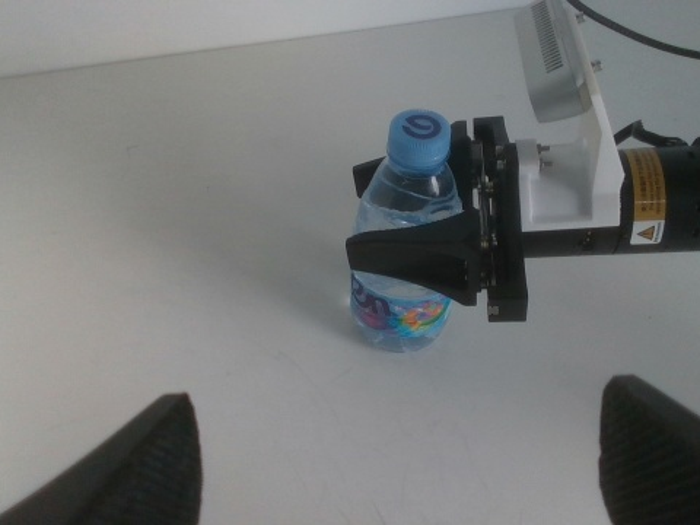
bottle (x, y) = x=409, y=190
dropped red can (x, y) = dropped red can not found
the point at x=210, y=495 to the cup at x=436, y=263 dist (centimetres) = not found
